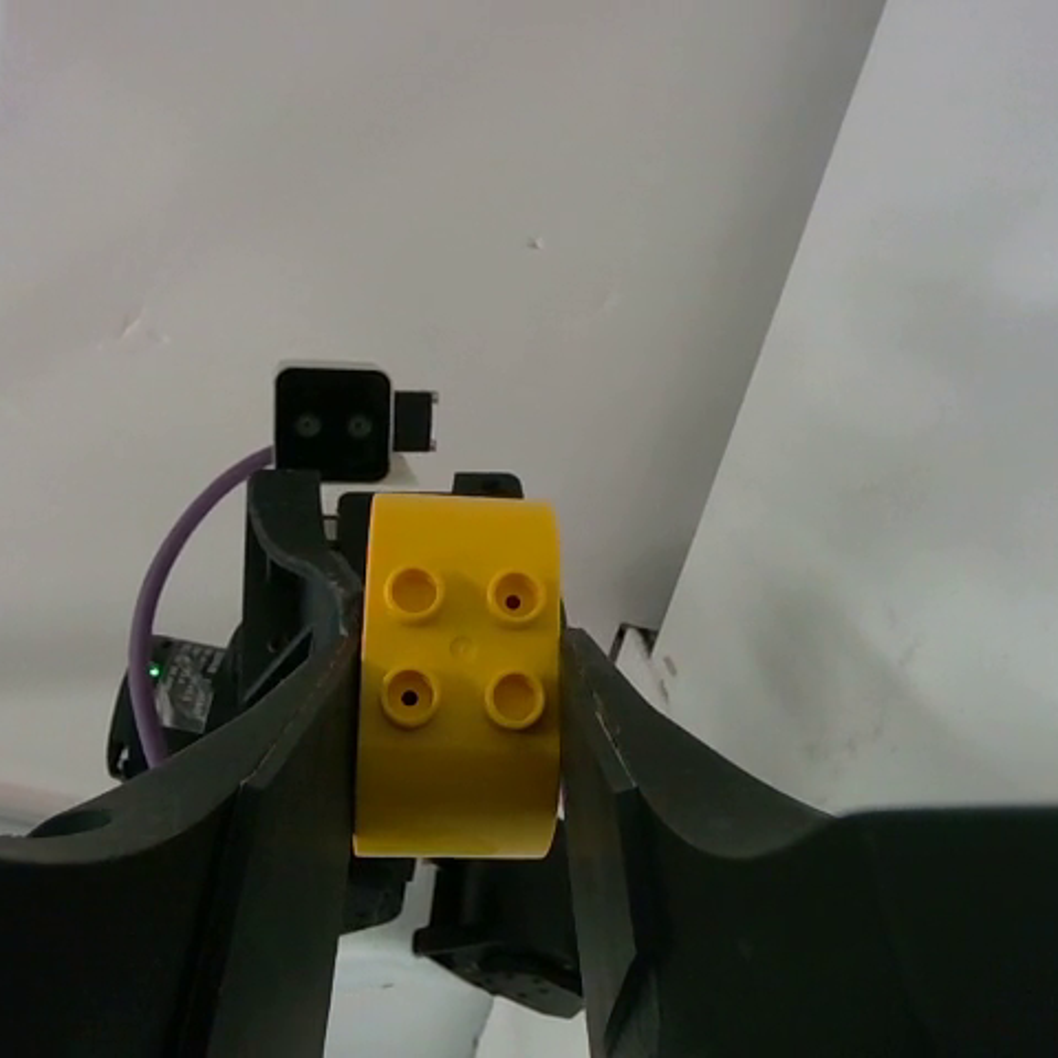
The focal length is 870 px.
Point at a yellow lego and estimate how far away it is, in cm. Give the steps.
Location: (457, 721)
Edges: (457, 497), (457, 856)
Apparent size = 856 - 497 = 359 px
Physical size ≈ 5.7 cm
Distance = focal length · physical size / apparent size = 870 · 5.7 / 359 = 13.8 cm
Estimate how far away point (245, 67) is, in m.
0.584
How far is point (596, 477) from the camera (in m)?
0.699
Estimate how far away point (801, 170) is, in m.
0.627
